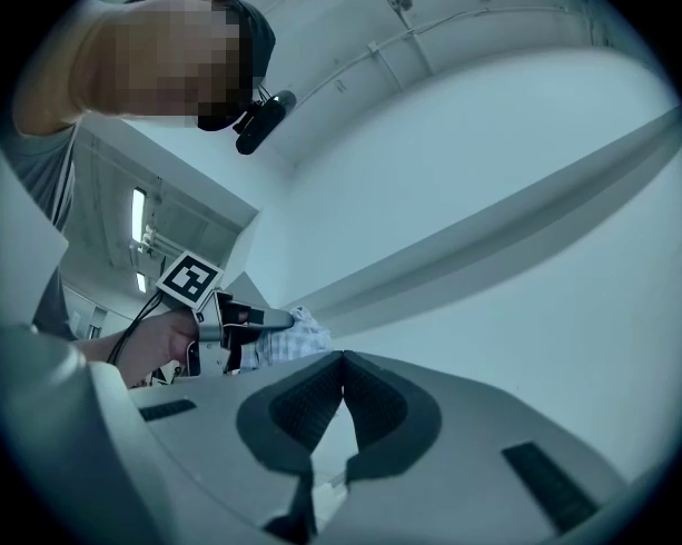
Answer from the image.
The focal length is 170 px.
The distance from the camera to the cloth at (297, 338) is 22.0cm.
The camera's distance to the point at (345, 158) comes out to 92.0cm.
The distance from the camera to the point at (306, 369) is 8.4cm.
From the lens, the point at (309, 380) is about 7.6cm away.
The picture puts the point at (199, 359) at a depth of 15.1cm.
Along the camera's viewing axis, the point at (288, 395) is 6.3cm out.
